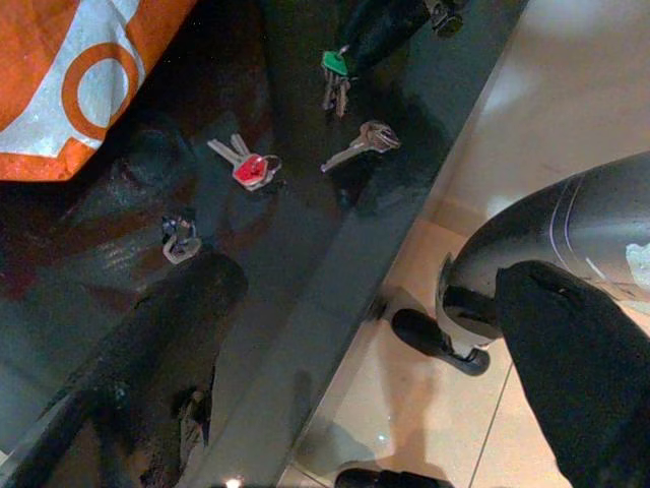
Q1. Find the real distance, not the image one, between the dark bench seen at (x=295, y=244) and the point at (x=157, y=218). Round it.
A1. about 0.09 metres

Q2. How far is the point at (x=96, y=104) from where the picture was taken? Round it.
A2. about 0.26 metres

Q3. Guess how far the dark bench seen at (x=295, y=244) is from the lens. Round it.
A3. about 0.25 metres

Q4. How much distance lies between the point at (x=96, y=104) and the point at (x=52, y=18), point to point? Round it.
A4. about 0.05 metres

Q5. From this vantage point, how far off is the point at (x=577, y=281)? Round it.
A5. about 0.08 metres

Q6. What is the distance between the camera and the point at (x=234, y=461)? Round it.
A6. about 0.21 metres

